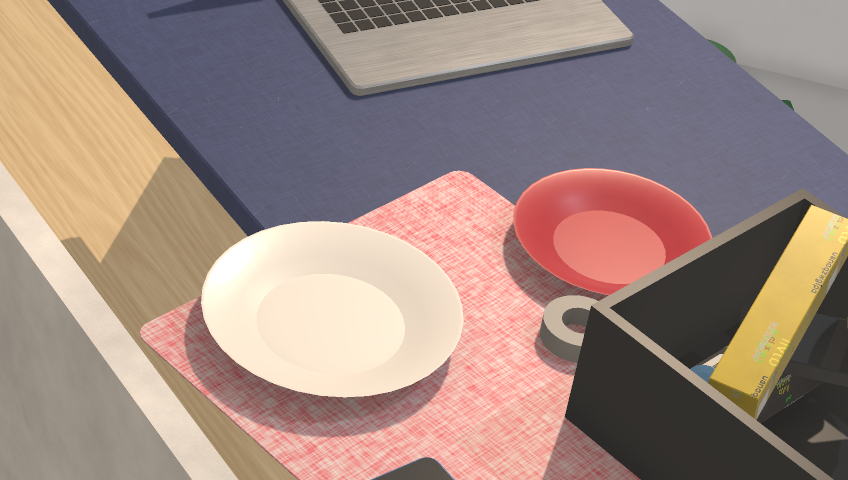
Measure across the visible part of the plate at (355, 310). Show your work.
Real size ≈ 21.4 cm
Edge pixels: (201, 299), (462, 319)
Size in pixels = √((462 − 201)² + (319 − 299)²) = 262 px
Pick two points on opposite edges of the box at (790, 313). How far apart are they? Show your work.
Real size ≈ 4.6 cm
Edge pixels: (758, 295), (809, 324)
Size in pixels = √((809 − 758)² + (324 − 295)²) = 59 px
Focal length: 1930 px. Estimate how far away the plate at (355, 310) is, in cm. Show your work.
Distance = focal length × real size ÷ size in pixels = 1930 × 21.4 ÷ 262 = 157.6 cm
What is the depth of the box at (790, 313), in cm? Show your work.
Distance = focal length × real size ÷ size in pixels = 1930 × 4.6 ÷ 59 = 150.5 cm
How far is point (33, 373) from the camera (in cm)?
110.3
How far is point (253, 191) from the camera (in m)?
1.722
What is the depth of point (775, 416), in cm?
157.2
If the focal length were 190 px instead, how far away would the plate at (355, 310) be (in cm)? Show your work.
Distance = focal length × real size ÷ size in pixels = 190 × 21.4 ÷ 262 = 15.5 cm
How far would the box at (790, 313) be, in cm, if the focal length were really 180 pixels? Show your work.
Distance = focal length × real size ÷ size in pixels = 180 × 4.6 ÷ 59 = 14.0 cm
